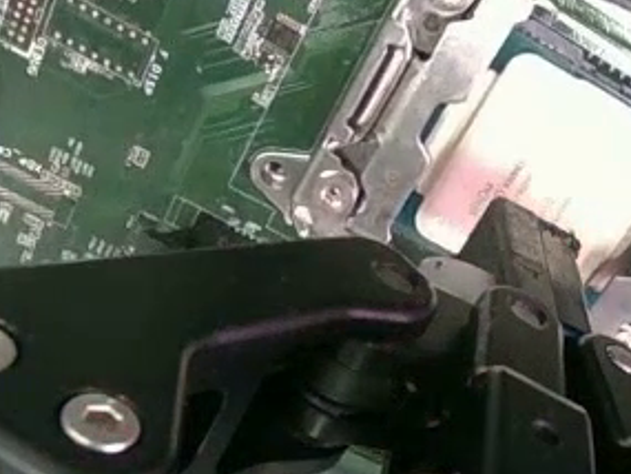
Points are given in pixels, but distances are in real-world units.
[request] So how far is the spot at pixel x=171, y=362 from the spot at pixel x=249, y=404?
[reply] 29 millimeters
[request] Judging from the image, how far is the spot at pixel x=572, y=280 from the spot at pixel x=335, y=408?
[reply] 57 millimeters
[request] Compute the norm of the vector from the spot at pixel x=541, y=9 to the spot at pixel x=501, y=255.
[reply] 49 millimeters
[request] the depth at the spot at pixel x=195, y=129?
[reply] 187 millimeters
[request] Would the spot at pixel x=335, y=408 be more than 200 millimeters from the camera in this shot? True or false?
[reply] false
[request] Farther one, the spot at pixel x=501, y=255 or the spot at pixel x=249, y=404?
[reply] the spot at pixel x=501, y=255
[request] Which lies at the greater depth: the spot at pixel x=171, y=362 or the spot at pixel x=541, y=9?
[reply] the spot at pixel x=541, y=9
[request] What distance separates the spot at pixel x=572, y=280 from the camera?
[reply] 145 millimeters
